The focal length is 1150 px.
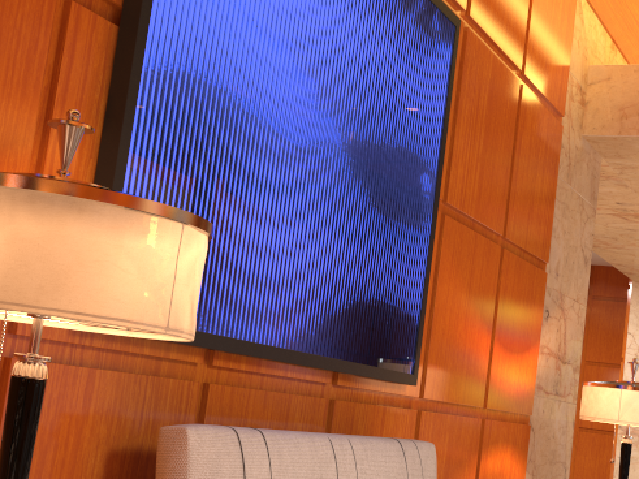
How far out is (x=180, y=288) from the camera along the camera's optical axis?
63.0 inches

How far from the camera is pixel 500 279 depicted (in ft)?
17.6

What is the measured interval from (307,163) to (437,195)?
1065mm

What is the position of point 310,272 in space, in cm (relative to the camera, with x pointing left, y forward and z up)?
(3, 356, -10)

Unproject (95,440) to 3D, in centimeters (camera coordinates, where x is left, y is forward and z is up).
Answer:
(53, 275, -48)

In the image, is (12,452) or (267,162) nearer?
(12,452)

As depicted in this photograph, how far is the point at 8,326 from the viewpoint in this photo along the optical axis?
250 cm

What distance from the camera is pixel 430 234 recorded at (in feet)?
14.5

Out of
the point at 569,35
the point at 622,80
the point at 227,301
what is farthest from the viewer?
the point at 622,80

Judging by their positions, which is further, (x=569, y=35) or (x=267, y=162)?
(x=569, y=35)

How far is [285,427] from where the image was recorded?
3584mm

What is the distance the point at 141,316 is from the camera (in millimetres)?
1533

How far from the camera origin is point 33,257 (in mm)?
1469

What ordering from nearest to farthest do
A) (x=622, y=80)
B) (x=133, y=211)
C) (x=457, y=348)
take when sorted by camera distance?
1. (x=133, y=211)
2. (x=457, y=348)
3. (x=622, y=80)

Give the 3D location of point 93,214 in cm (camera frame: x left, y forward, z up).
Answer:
(29, 149, 3)

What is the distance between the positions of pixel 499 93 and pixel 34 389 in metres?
3.85

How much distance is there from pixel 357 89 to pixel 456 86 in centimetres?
104

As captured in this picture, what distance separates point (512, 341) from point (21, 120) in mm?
3567

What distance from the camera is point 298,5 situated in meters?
3.40

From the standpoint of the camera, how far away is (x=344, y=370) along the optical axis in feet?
12.4

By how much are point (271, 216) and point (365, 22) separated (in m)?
0.86

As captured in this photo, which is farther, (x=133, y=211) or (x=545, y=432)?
(x=545, y=432)

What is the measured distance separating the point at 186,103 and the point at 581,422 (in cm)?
1170
